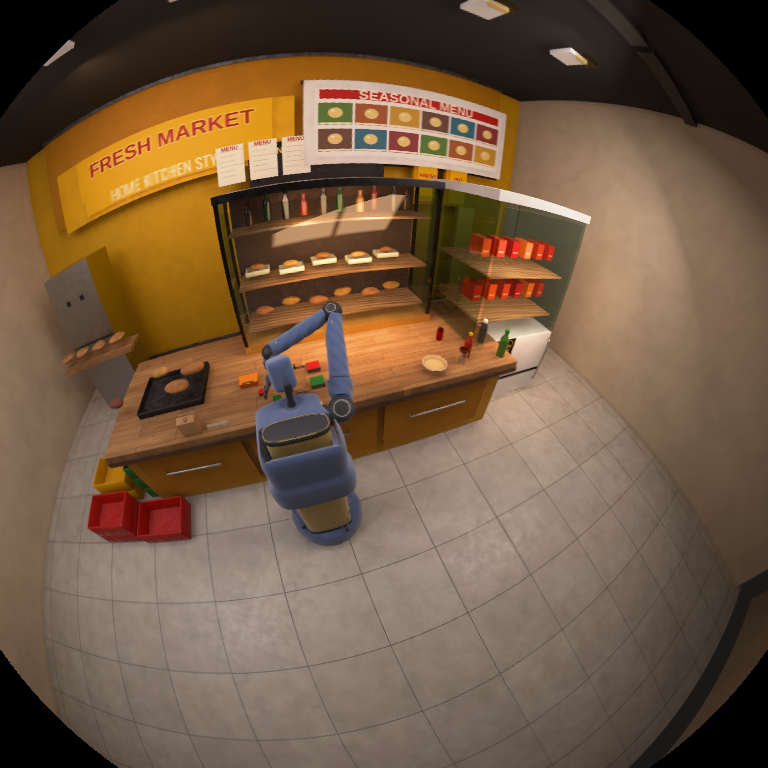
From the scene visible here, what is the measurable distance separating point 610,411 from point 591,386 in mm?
505

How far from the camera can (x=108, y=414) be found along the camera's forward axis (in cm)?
260.8

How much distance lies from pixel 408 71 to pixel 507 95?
1.778 metres

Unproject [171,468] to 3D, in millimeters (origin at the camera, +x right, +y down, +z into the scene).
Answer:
(-1642, 653, 1673)

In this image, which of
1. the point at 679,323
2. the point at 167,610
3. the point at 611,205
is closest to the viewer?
the point at 167,610

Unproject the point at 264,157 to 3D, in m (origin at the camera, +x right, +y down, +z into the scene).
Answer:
(-1.333, -2.527, 2.220)

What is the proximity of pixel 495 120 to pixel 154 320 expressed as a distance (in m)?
5.740

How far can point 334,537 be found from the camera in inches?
70.54

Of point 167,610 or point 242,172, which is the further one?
point 242,172

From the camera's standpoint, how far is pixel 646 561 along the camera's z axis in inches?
58.56

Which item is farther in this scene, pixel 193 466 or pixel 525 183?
pixel 525 183

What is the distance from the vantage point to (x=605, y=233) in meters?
2.458

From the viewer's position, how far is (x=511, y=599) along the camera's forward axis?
1537 mm

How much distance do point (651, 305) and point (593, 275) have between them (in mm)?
950

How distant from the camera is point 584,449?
8.404ft

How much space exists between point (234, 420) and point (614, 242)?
4452 millimetres

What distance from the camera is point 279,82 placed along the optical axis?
1686 millimetres

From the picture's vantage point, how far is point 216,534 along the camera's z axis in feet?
6.006

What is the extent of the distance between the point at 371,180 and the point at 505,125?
319.6 cm

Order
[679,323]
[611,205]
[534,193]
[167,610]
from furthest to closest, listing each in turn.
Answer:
[534,193]
[611,205]
[679,323]
[167,610]

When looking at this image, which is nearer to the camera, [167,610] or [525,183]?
[167,610]

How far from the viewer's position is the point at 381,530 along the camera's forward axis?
2.011 metres

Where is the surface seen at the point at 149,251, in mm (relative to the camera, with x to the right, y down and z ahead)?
(-3074, -1737, 2486)
